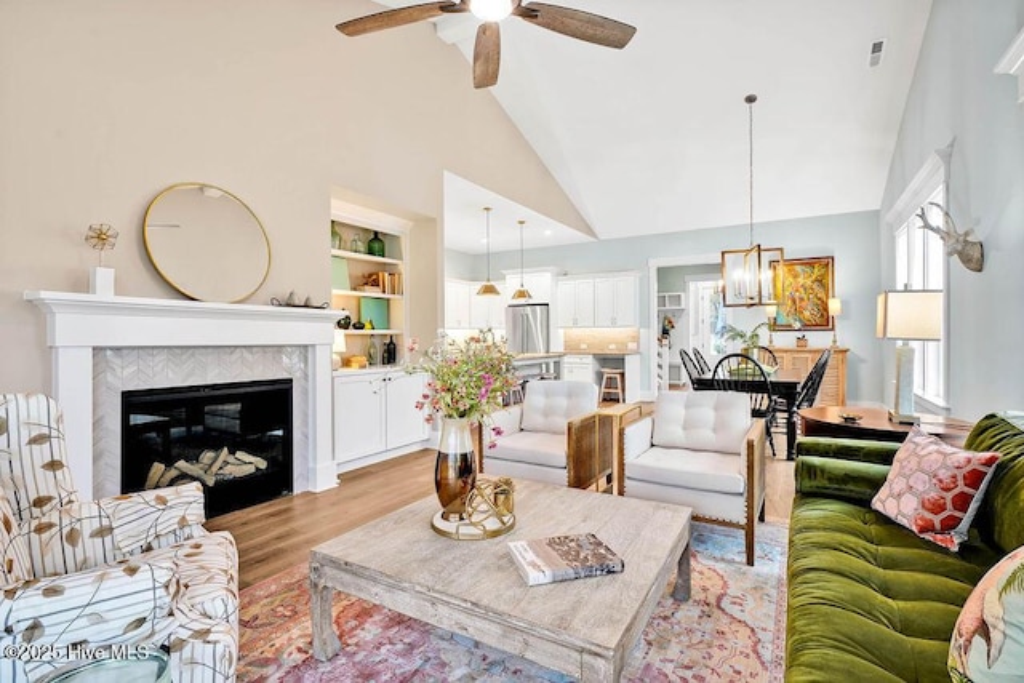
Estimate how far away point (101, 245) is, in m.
2.662
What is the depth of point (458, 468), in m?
1.954
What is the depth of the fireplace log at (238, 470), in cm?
349.0
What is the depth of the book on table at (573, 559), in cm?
163.4
